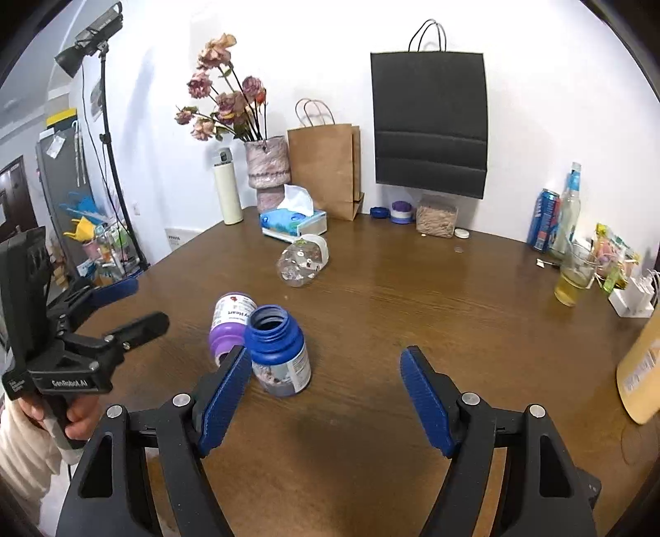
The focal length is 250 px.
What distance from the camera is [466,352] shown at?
292mm

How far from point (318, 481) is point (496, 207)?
69.6 centimetres

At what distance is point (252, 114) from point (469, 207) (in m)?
0.64

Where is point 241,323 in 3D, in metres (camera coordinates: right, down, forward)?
(-0.101, 0.051, 0.288)

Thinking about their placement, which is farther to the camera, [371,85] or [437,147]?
[371,85]

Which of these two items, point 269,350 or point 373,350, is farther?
point 373,350

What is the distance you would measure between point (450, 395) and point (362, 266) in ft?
1.36

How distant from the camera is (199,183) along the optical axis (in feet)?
3.13

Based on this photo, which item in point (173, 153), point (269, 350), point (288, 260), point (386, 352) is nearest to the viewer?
point (269, 350)

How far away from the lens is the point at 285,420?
0.24 m

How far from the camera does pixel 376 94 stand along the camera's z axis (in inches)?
17.02

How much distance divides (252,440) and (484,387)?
0.27 metres

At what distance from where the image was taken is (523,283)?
0.40 meters

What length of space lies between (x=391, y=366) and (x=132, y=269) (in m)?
1.95

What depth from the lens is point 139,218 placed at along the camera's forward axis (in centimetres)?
136.0

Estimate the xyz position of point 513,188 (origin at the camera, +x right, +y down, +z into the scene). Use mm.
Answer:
(483, -238, 491)

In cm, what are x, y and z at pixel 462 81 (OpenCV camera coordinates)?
(26.5, -38.5, 32.4)

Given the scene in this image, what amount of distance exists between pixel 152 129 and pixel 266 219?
1007mm

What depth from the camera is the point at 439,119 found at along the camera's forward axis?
397 mm

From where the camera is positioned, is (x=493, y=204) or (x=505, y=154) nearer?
(x=505, y=154)

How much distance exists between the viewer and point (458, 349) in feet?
0.98

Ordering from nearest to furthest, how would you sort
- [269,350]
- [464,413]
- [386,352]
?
[464,413] < [269,350] < [386,352]

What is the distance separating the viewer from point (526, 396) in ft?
0.71
